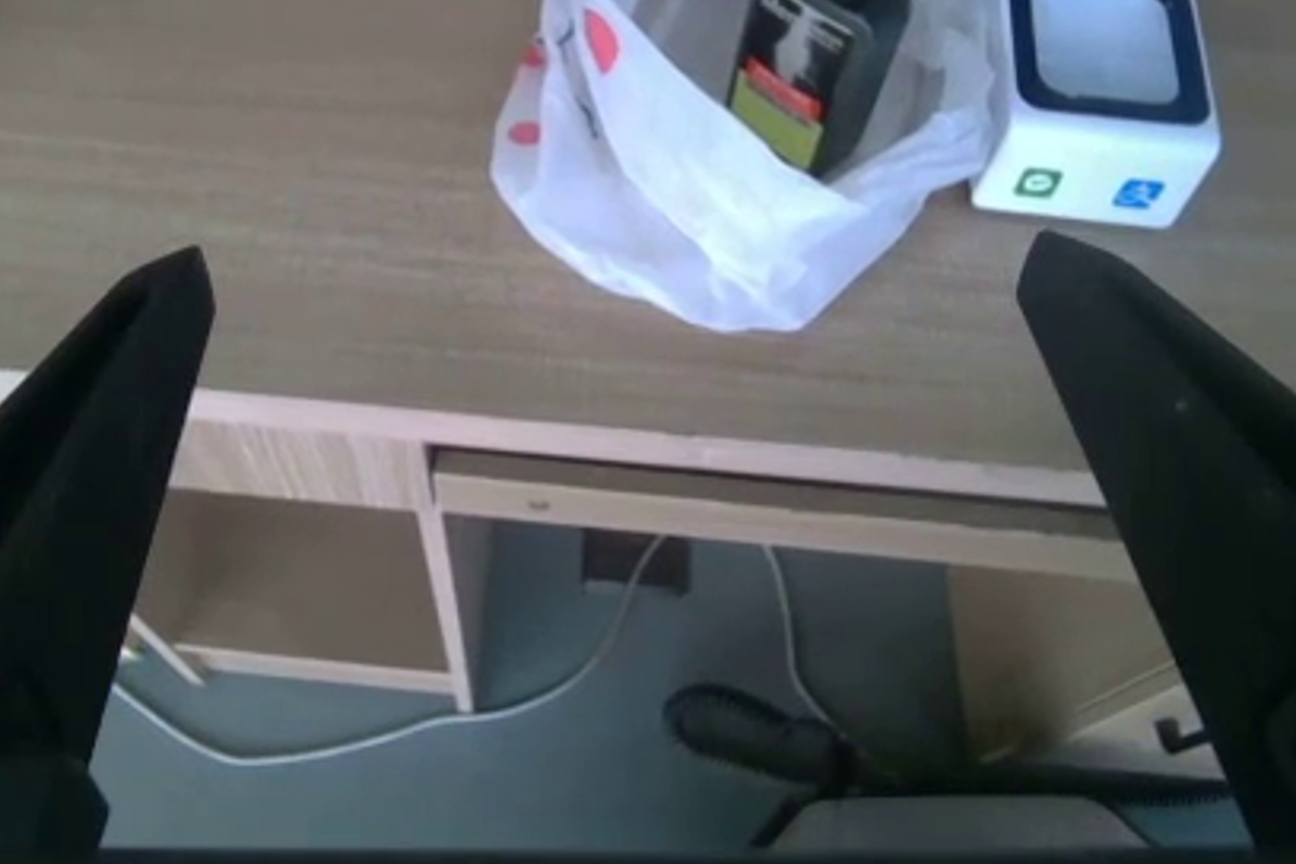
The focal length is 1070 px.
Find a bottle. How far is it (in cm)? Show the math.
Location: (827, 4)
Edges: (752, 1), (897, 47)
Size in pixels = sqrt((897 - 752)^2 + (47 - 1)^2) = 152 px
Real size: about 6.3 cm
Distance = focal length * real size / size in pixels = 1070 * 6.3 / 152 = 44.3 cm
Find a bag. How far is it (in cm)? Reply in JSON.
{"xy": [646, 185], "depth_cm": 42.0}
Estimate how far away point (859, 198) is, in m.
0.38
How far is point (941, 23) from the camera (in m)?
0.49
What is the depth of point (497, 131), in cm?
47.2
